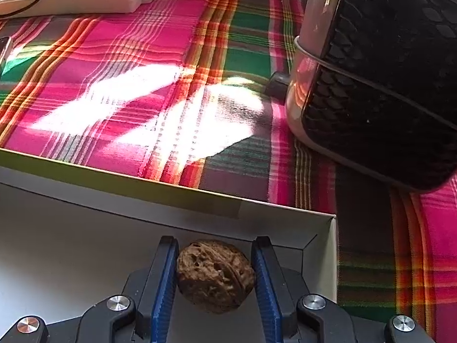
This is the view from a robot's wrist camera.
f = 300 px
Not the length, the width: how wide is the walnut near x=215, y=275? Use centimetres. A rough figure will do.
3 cm
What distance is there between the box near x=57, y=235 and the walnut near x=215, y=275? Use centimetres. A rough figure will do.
8 cm
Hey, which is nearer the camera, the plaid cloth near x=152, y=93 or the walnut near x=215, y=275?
the walnut
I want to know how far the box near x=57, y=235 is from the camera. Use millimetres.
132 mm
